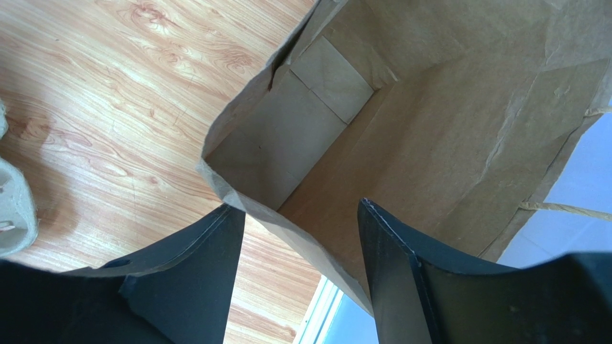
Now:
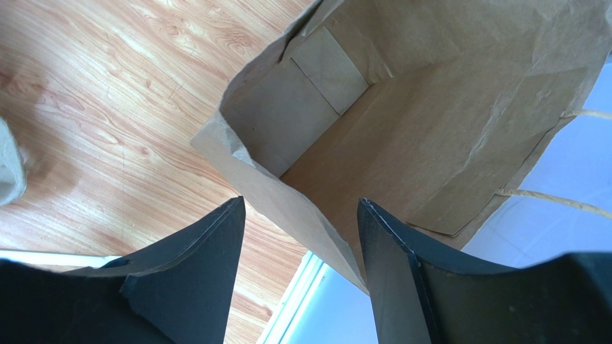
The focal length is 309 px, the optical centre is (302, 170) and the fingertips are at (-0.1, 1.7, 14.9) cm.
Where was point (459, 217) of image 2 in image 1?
[481, 235]
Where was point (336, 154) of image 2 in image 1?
[346, 167]
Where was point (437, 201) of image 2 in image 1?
[455, 217]
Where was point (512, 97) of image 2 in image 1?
[527, 96]
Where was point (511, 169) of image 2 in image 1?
[534, 179]
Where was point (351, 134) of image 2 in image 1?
[359, 143]
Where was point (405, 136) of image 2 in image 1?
[415, 145]
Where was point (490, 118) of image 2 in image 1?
[505, 121]
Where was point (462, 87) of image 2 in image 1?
[471, 88]
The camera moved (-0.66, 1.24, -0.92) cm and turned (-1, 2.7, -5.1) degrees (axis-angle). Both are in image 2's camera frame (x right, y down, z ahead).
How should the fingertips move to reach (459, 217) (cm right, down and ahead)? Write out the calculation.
In image 1: (481, 235)
Lens distortion: small
Corrected for the turn = (481, 235) rotated by (1, -2.7, 5.1) degrees = (455, 242)
Shift in y = 242 - 217 = 25 px
Pixels from centre = 242 - 170 = 72 px
Depth = (focal length * move down - pixels from centre * move ahead) / shift = (309 * 1.24 - 72 * (-0.92)) / 25 = (383.16 - (-66.24)) / 25 = 449.4 / 25 = 18.0 cm
Right of the camera = (x - centre x) * depth / focal length = (459 - 302) * 18.0 / 309 = 9.1 cm
Down from the camera = (y - centre y) * depth / focal length = (217 - 170) * 18.0 / 309 = 2.7 cm
From the fingertips = (right, down, depth) - fingertips = (9.1, 2.7, 18.0) - (-0.1, 1.7, 14.9) = (9.2, 1.0, 3.1) cm
Between the fingers? no
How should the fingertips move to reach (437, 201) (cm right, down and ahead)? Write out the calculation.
In image 1: (455, 217)
Lens distortion: small
Corrected for the turn = (455, 217) rotated by (1, -2.7, 5.1) degrees = (433, 223)
Shift in y = 223 - 201 = 22 px
Pixels from centre = 223 - 170 = 53 px
Depth = (focal length * move down - pixels from centre * move ahead) / shift = (309 * 1.24 - 53 * (-0.92)) / 22 = (383.16 - (-48.76)) / 22 = 431.92 / 22 = 19.6 cm
Right of the camera = (x - centre x) * depth / focal length = (437 - 302) * 19.6 / 309 = 8.6 cm
Down from the camera = (y - centre y) * depth / focal length = (201 - 170) * 19.6 / 309 = 2.0 cm
From the fingertips = (right, down, depth) - fingertips = (8.6, 2.0, 19.6) - (-0.1, 1.7, 14.9) = (8.7, 0.3, 4.7) cm
Between the fingers? no
